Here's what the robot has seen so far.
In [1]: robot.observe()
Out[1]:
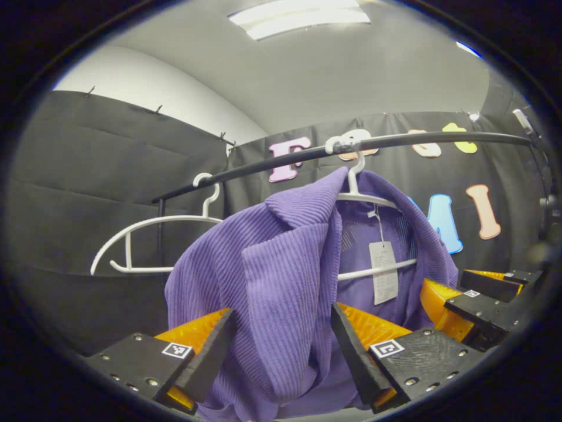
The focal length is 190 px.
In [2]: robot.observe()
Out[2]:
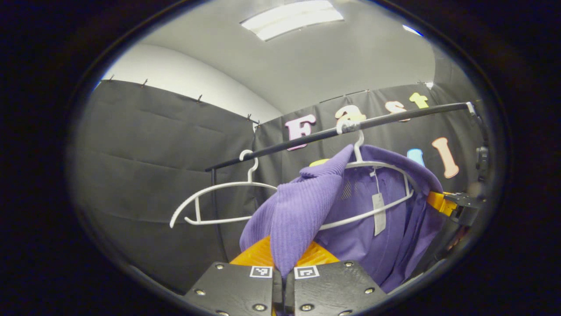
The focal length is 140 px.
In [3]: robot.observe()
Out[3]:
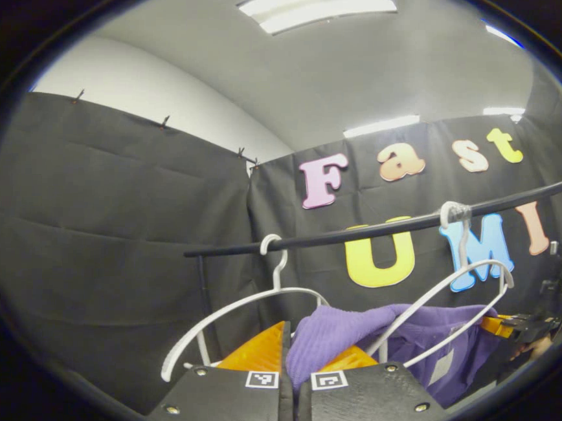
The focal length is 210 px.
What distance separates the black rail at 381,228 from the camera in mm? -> 233 millimeters
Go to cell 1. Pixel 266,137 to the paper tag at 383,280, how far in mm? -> 1307 millimeters
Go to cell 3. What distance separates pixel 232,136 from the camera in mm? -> 1939 millimeters
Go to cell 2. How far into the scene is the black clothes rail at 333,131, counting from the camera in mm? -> 242 millimeters
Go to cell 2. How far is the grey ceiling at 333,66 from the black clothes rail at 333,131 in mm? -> 2483 millimeters
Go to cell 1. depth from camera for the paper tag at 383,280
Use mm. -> 202 millimeters
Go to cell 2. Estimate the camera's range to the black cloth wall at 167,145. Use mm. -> 724 millimeters
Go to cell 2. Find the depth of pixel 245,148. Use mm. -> 1295 millimeters
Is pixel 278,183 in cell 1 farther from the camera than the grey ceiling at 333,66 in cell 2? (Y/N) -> N
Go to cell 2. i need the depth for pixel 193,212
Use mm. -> 724 millimeters
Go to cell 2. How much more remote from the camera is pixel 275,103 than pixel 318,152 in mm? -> 1989 millimeters
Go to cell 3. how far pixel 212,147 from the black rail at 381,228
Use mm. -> 1245 millimeters
